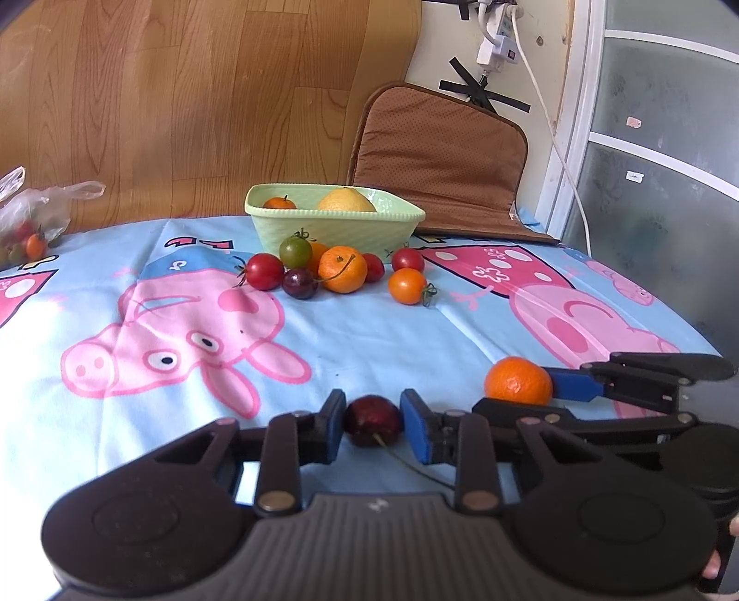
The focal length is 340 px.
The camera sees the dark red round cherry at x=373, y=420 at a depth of 14 centimeters.
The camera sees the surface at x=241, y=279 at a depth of 26 centimeters.
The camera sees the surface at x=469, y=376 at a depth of 20 centimeters.
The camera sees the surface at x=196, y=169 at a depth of 42 centimeters.
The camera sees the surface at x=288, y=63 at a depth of 37 centimeters.
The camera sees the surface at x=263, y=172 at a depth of 47 centimeters.
